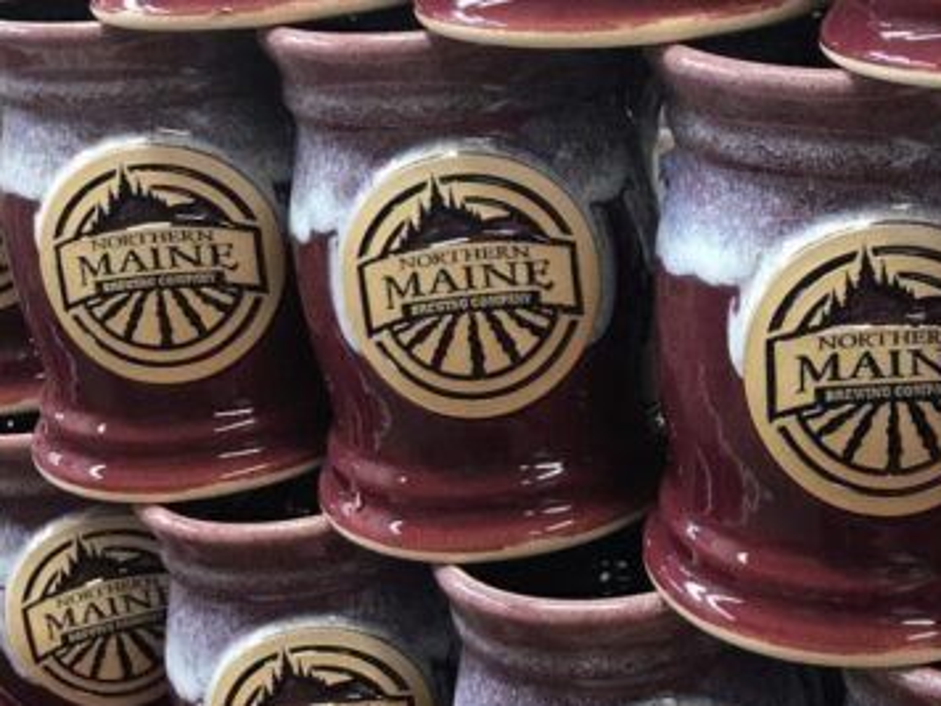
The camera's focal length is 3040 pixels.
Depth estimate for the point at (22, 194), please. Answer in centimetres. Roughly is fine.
67 centimetres, roughly.
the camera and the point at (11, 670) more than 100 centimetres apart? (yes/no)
no
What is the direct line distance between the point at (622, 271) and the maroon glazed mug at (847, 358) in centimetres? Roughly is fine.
That's roughly 8 centimetres.
